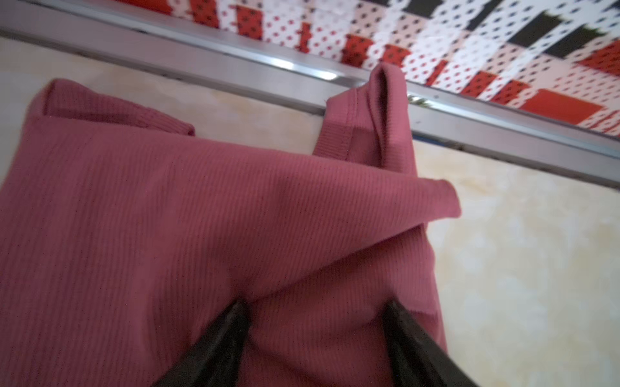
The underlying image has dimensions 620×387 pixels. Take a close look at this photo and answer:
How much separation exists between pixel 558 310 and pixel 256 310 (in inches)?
7.09

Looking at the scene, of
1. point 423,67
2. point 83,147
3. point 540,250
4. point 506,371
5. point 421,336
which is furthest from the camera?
point 423,67

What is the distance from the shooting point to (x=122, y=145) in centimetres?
9.4

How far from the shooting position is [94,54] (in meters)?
0.120

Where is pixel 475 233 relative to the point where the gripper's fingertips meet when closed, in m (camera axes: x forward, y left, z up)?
(0.038, -0.101, 0.026)

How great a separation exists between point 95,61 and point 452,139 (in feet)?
0.711

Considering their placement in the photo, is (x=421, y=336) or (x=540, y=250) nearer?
(x=421, y=336)

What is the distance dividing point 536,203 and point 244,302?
193 millimetres

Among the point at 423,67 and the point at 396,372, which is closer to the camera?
the point at 396,372

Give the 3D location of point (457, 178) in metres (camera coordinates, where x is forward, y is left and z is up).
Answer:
(0.140, -0.095, 0.008)

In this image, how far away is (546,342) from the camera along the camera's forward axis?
0.410 ft

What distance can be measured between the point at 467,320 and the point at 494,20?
0.173 metres

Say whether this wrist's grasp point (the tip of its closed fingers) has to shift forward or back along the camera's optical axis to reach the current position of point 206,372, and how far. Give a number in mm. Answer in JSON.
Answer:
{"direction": "back", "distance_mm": 32}

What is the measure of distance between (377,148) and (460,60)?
106 mm

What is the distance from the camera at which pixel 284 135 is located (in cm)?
12.7

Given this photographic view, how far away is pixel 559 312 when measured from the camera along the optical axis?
5.16 inches

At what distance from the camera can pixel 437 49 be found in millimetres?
156

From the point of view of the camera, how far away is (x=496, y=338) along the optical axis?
4.72 inches

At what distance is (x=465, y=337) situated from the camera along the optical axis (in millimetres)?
117

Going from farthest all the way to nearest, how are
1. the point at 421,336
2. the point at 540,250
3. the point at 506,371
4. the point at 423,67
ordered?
the point at 423,67
the point at 540,250
the point at 506,371
the point at 421,336

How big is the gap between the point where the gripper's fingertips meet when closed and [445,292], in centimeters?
7.8

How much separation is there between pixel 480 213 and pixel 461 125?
0.187 feet

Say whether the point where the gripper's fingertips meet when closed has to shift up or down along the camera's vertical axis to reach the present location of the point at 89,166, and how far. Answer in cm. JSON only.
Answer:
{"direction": "up", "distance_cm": 6.0}

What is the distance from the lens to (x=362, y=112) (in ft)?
0.428

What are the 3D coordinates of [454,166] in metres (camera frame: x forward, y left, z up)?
(0.142, -0.094, 0.015)

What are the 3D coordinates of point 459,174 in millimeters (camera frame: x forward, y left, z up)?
(141, -97, 10)
